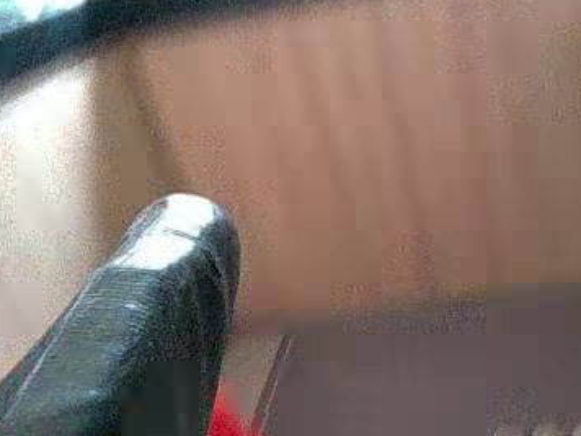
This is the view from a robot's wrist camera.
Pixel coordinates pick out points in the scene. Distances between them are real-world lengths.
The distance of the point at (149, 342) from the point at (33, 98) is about 103.2 cm.
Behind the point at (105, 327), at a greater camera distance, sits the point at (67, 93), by 101.6 cm.
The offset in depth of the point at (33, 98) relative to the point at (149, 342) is 95.0 cm.
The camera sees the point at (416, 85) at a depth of 114.5 cm.
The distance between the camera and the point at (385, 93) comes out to 116.6 cm.
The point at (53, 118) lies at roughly 104.9 cm from the camera.
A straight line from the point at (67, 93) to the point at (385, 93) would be 52.4 cm long.
